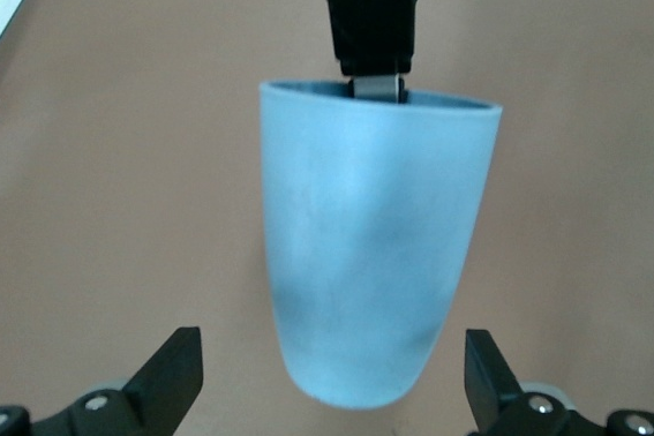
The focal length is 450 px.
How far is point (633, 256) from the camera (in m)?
0.575
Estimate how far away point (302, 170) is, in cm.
13.2
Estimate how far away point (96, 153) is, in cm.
56.7
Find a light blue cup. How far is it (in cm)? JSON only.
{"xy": [374, 185], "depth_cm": 12.6}
